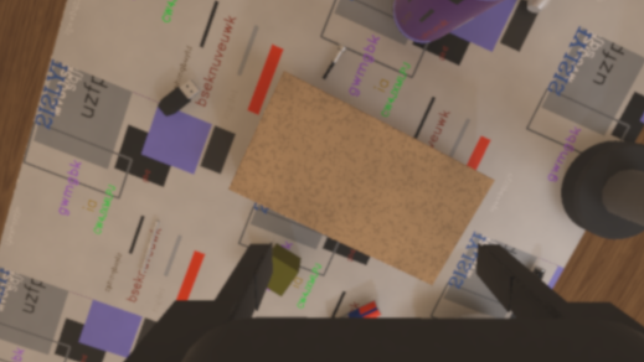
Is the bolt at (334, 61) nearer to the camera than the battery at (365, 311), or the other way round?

The bolt

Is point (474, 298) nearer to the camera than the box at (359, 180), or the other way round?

The box at (359, 180)

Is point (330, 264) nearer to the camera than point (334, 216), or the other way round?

Point (334, 216)

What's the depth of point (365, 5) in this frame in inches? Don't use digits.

Eleven inches

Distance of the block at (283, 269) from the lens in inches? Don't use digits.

Twelve inches

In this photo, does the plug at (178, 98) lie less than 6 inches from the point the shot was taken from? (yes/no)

No

